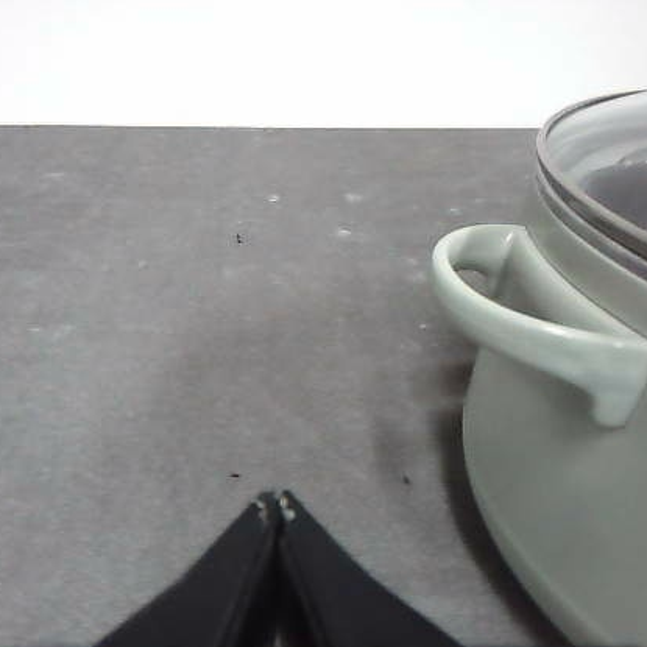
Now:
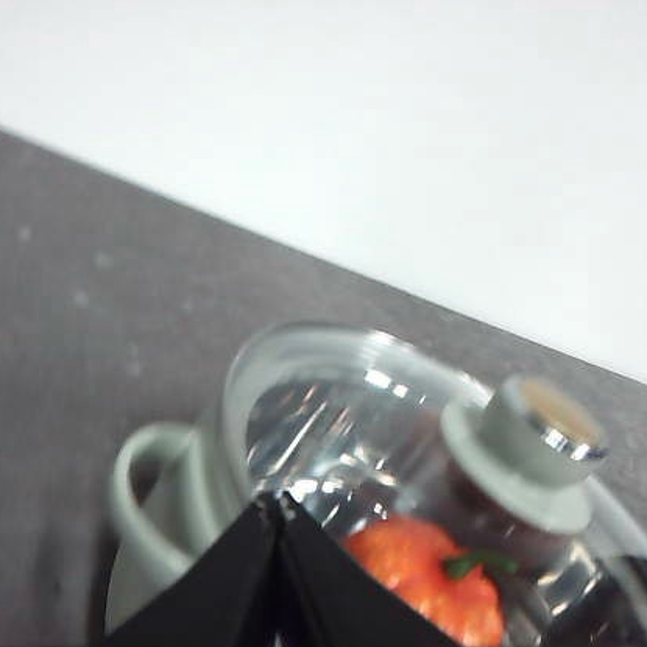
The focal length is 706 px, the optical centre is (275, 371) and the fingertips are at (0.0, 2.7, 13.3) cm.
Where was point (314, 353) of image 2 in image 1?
[627, 137]
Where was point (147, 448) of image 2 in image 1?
[464, 248]
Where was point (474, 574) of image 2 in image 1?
out of view
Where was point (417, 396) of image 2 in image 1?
out of view
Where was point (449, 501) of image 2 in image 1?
out of view
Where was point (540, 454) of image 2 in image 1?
out of view
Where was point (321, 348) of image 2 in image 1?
[635, 126]
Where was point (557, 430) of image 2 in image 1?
out of view
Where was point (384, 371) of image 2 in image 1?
out of view
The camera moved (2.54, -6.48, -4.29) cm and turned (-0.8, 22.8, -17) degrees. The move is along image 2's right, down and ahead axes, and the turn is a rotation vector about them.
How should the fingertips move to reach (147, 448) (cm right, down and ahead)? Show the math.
In image 1: (464, 248)
Lens distortion: small
Corrected for the turn = (464, 248) rotated by (0.8, -22.8, 17) degrees = (211, 260)
Disparity in y = 260 - 448 = -188 px
Pixels from centre = 260 - 371 = -111 px
Depth = (focal length * move down - pixels from centre * move ahead) / disparity = (706 * (-6.48) - (-111) * (-4.29)) / (-188) = (-4574.88 - 476.19) / (-188) = -5051.07 / (-188) = 26.9 cm
Right of the camera = (x - centre x) * depth / focal length = (147 - 275) * 26.9 / 706 = -4.9 cm
Down from the camera = (y - centre y) * depth / focal length = (448 - 371) * 26.9 / 706 = 2.9 cm
Offset = (right, down, depth) - fingertips = (-4.9, 2.9, 26.9) - (0.0, 2.7, 13.3) = (-4.9, 0.2, 13.6) cm
Between the fingers? no
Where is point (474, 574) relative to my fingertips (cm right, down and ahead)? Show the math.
In image 1: out of view, so can't triangulate
Depth ≈ 31.5 cm
Right of the camera = (x - centre x) * depth / focal length = (474 - 275) * 31.5 / 706 = 8.9 cm
Down from the camera = (y - centre y) * depth / focal length = (574 - 371) * 31.5 / 706 = 9.1 cm
Offset = (right, down, depth) - fingertips = (8.9, 9.1, 31.5) - (0.0, 2.7, 13.3) = (8.9, 6.4, 18.2) cm
Between the fingers? no
